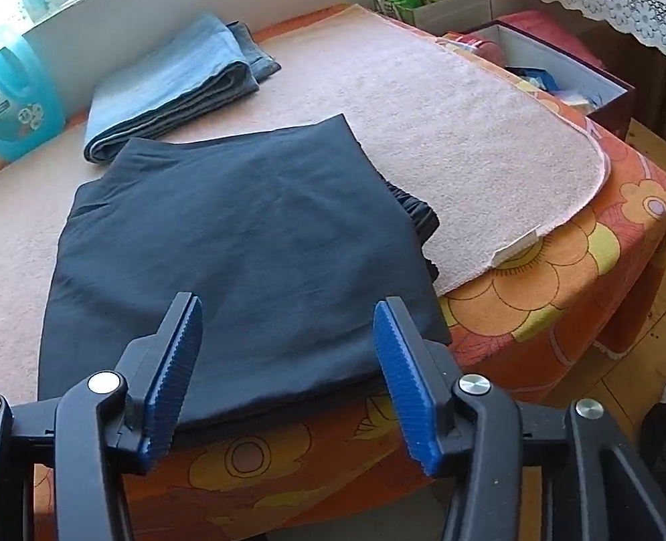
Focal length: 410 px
Can you tell how far point 622,87 is from the camera?
=> 41.8 cm
Could you figure out which of the open box near 550,65 and point 300,324 is farther away?
=> the open box near 550,65
What's the range from the camera to point 266,322?
=> 20.8 cm
the camera and point 523,6 more than 130 cm apart?
=> no
I want to know how far point 255,365 is from the camera.
=> 19.5 cm
Guess how far point 343,228 is from the lens.
=> 22.3 cm
distance from camera to point 293,463?
=> 19.9 cm
